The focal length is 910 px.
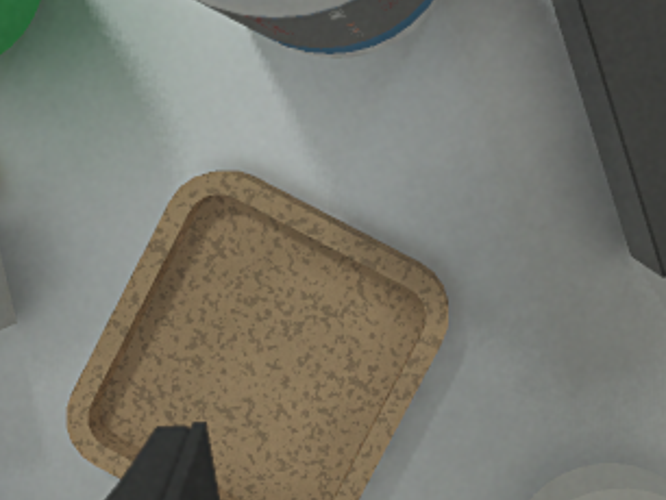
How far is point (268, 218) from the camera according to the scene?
0.261 m

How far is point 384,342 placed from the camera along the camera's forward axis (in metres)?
0.261

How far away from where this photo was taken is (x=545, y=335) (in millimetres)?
258

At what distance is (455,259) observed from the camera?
0.258 m

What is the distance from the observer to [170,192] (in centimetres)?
26.7

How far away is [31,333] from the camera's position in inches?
10.92

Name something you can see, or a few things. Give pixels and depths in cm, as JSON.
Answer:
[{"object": "tray", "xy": [264, 357], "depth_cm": 26.6}]

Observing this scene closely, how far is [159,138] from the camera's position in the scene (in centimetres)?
26.5

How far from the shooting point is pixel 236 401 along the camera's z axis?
26.9 centimetres
